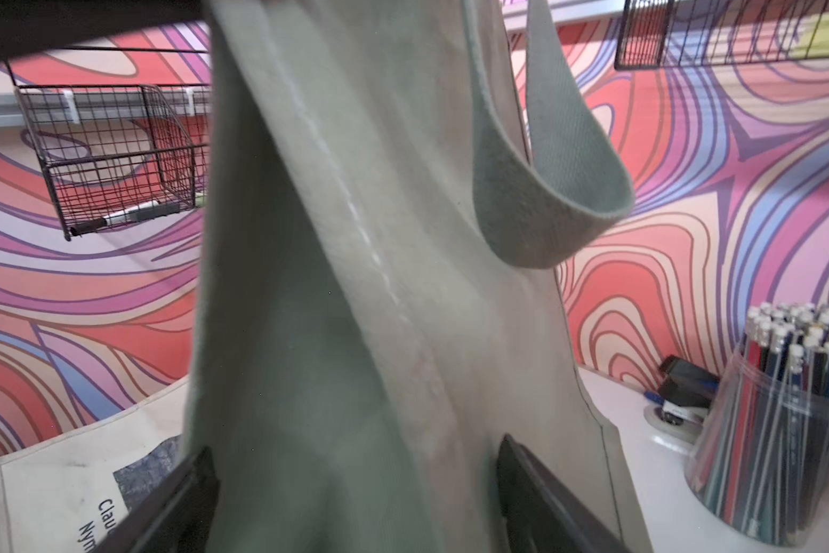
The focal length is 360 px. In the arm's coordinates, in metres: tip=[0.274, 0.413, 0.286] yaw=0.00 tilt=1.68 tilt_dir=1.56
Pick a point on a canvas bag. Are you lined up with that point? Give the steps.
Canvas bag: pixel (328, 237)
Going straight down, the gripper lands at: (365, 465)
Error right in the picture ≈ -0.005 m
Error up in the picture ≈ -0.005 m (measured parallel to the ground, though from here the point appears above the landing spot)
Picture right, in the arm's axes = (cos(yaw), sin(yaw)) = (cos(0.00), sin(0.00)) = (1.000, 0.000)
Picture up, in the arm's axes = (-sin(yaw), cos(yaw)) = (0.000, 1.000)
Move = error right * picture right + error up * picture up = -0.005 * (1.000, 0.000) + (-0.005) * (0.000, 1.000) = (-0.005, -0.005) m
New position = tip + move = (0.274, 0.413) + (-0.005, -0.005) = (0.269, 0.408) m
Distance to move = sqrt((-0.005)^2 + (-0.005)^2) = 0.007 m
Lined up (within 0.02 m)? 0.007 < 0.02, so yes
